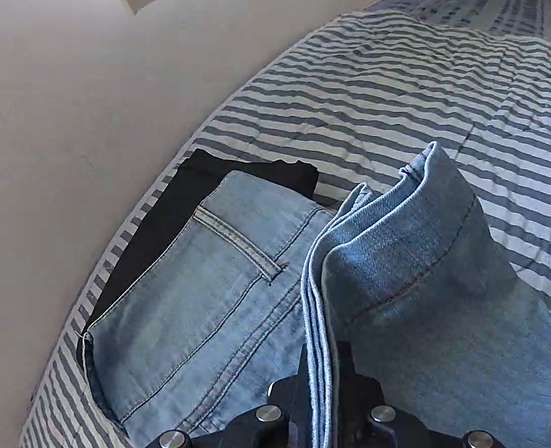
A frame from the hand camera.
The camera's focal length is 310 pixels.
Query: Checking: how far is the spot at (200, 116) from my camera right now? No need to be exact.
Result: 46 cm
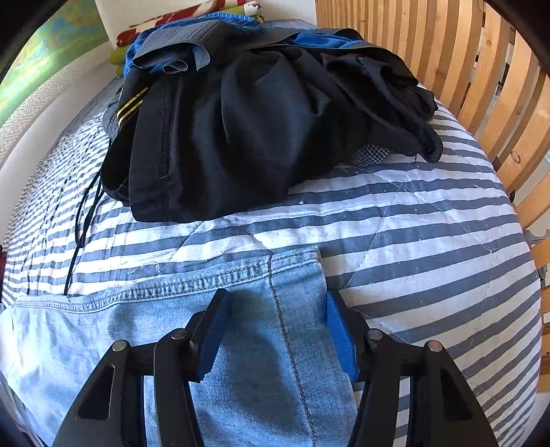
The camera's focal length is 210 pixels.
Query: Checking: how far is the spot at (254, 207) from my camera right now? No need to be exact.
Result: 15 cm
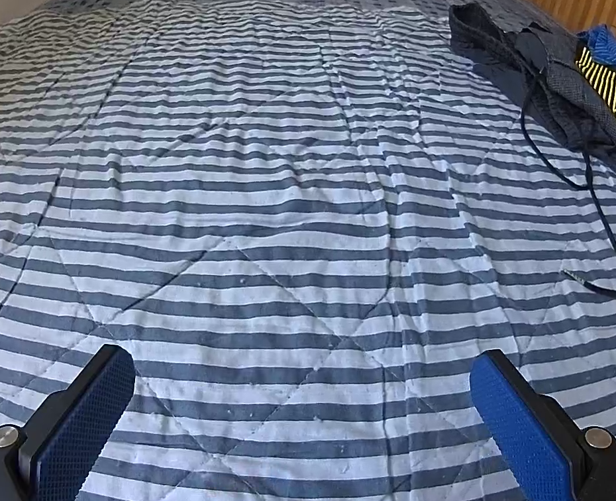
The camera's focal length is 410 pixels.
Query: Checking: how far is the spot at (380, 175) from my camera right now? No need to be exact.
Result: 33 cm
